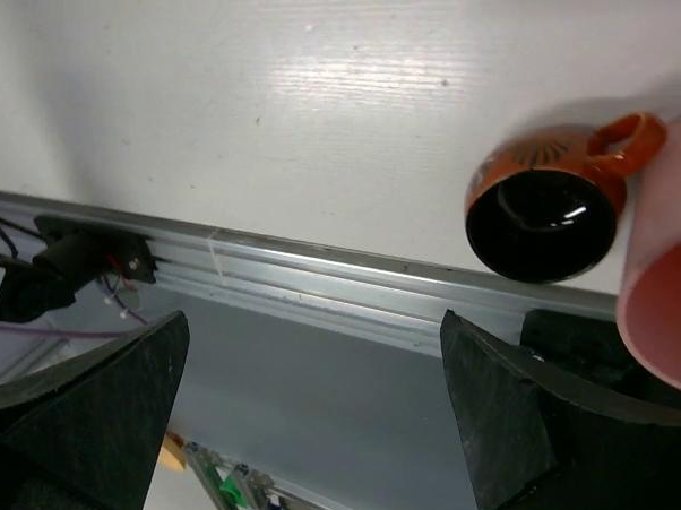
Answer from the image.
Distance to the camera of the cup at x=649, y=300, compared with the mug at x=546, y=197: closer.
The gripper is, relative to the mug at x=546, y=197 in this image, on the left.
The correct sideways move for the gripper to line up with the cup at x=649, y=300 is to the right.
For the mug at x=546, y=197 versus the cup at x=649, y=300 in the camera frame, the vertical direction is up.
